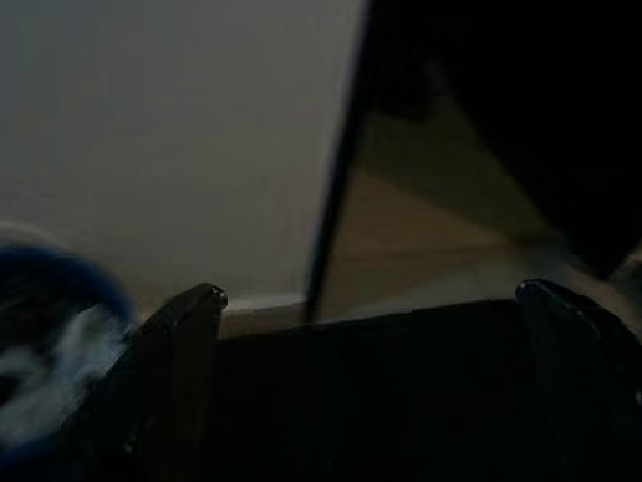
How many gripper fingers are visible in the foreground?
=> Two gripper fingers are visible in the foreground.
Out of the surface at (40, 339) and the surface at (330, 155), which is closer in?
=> surface at (40, 339)
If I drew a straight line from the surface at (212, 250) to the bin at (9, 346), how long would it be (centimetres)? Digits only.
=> 31.6
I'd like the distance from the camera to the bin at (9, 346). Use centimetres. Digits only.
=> 66.1
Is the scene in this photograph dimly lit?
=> Yes, the scene is dimly lit.
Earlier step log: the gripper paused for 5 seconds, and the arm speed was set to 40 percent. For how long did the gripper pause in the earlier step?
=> The gripper paused for 5 seconds.
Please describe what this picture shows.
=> The picture shows a dark, blurry indoor view with a pale wall, a blue-rimmed round container holding whitish material at the left, a brownish surface at the right, and two dark gripper fingers in the foreground.
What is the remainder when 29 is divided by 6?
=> The remainder is 5.
